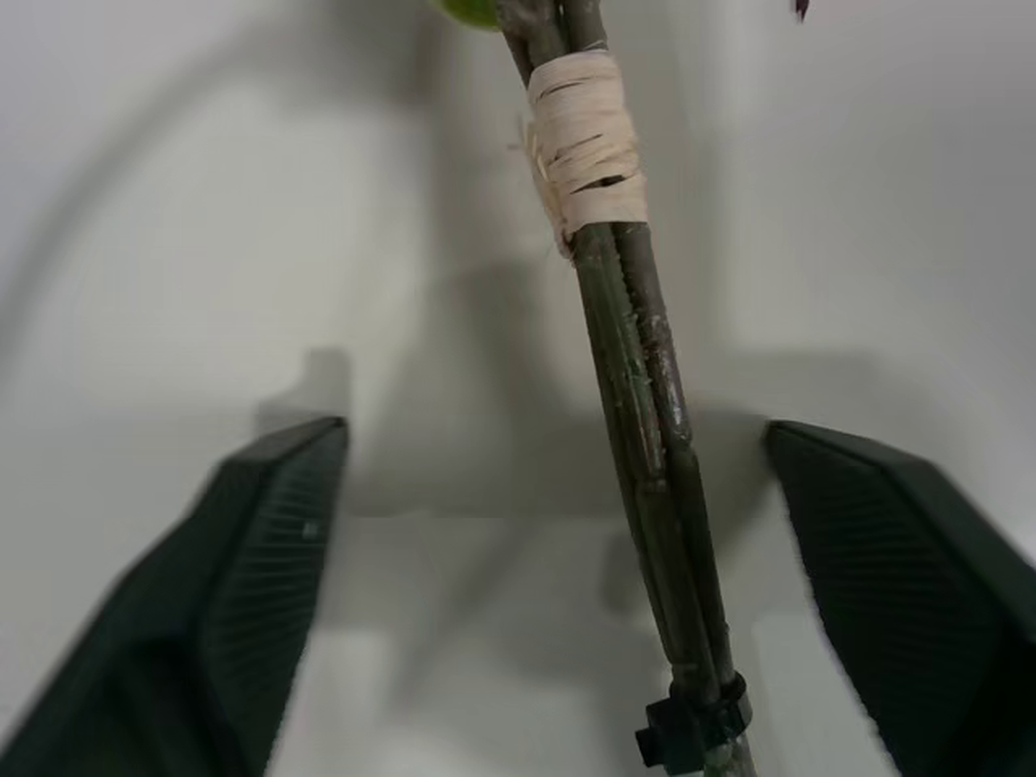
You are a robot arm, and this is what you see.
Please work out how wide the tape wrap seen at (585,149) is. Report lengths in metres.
approximately 0.015 metres
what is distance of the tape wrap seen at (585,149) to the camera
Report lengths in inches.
approximately 3.3 inches
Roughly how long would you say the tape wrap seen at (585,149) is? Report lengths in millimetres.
approximately 22 millimetres
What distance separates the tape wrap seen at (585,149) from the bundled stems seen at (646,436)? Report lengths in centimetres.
approximately 3.8 centimetres
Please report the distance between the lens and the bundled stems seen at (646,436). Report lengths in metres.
approximately 0.085 metres
